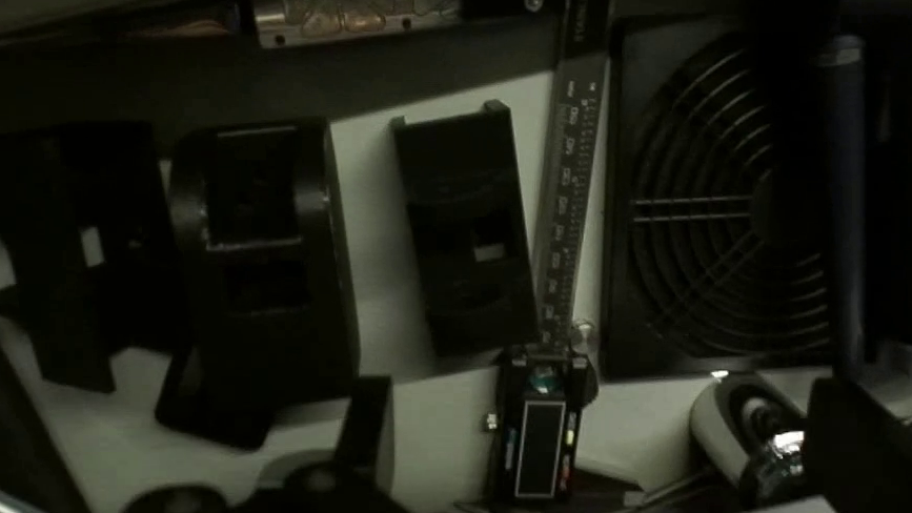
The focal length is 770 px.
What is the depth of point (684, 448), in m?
0.309
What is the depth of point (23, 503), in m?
0.259
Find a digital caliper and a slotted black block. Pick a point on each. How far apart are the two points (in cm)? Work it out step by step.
Digital caliper: at (540, 449), depth ≈ 28.6 cm
Slotted black block: at (469, 240), depth ≈ 23.9 cm
Difference across the image ≈ 7.9 cm
Depth difference = 28.6 − 23.9 = 4.7 cm
Distance = √(difference across the image² + depth difference²) = √(7.9² + 4.7²) = 9.2 cm
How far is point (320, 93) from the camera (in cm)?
24.9
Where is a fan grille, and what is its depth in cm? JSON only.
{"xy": [705, 220], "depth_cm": 26.7}
